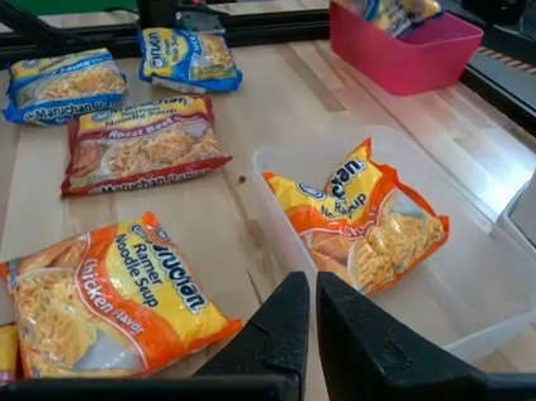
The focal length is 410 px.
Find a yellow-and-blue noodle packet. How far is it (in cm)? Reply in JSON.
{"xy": [69, 86], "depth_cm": 42.5}
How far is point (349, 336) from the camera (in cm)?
7.4
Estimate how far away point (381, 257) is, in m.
0.28
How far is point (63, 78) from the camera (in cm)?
43.0
